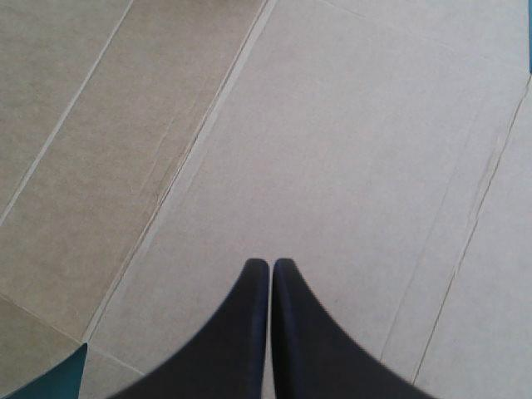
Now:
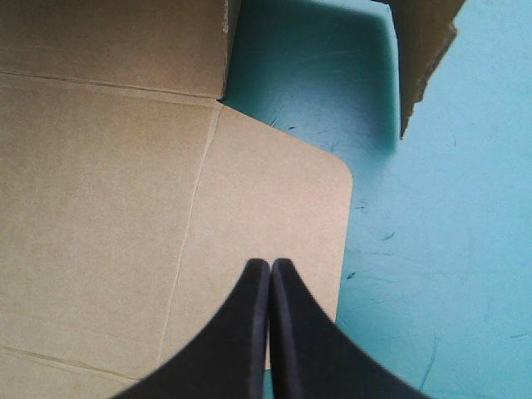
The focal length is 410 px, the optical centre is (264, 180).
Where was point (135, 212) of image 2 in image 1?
[206, 273]
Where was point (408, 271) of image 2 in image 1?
out of view
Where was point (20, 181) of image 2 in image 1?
[104, 202]
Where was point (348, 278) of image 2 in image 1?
out of view
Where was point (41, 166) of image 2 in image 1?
[127, 193]
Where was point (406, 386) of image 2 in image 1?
on the gripper
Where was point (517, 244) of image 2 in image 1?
out of view
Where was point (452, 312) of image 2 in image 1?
out of view
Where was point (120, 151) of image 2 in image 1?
[208, 203]
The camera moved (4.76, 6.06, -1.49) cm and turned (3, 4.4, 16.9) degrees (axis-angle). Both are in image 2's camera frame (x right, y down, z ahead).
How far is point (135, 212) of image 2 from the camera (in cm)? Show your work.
Same point in image 1: (206, 273)
Lens distortion: small
Without the rotation = (206, 273) rotated by (-3, -4.4, -16.9) degrees = (207, 315)
Parallax in y = 315 - 212 = 103 px
Pixels from centre = 315 - 180 = 135 px
Depth = (focal length * move down - pixels from centre * move ahead) / parallax = (410 * 6.06 - 135 * (-1.49)) / 103 = (2484.6 - (-201.15)) / 103 = 2685.75 / 103 = 26.1 cm
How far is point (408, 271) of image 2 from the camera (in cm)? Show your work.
Same point in image 1: out of view, so can't triangulate
Estimated depth: about 23.8 cm
